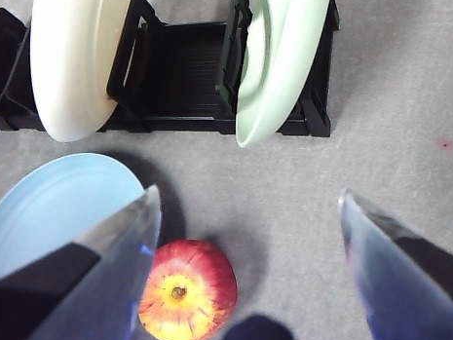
Prompt: which direction in depth does the rack at (x=180, y=71) travel to get to the cream plate at (x=79, y=17): farther from the camera or closer to it?
Response: closer

Prompt: Seen in this image, does the gripper lie right or left of the blue plate at (x=40, y=211)?
Response: right

Prompt: To back off from the cream plate at (x=79, y=17), should the gripper slide right or left?
Response: right

Prompt: Does the blue plate at (x=40, y=211) lie farther from the camera than the cream plate at (x=79, y=17), or closer to it?
Response: farther

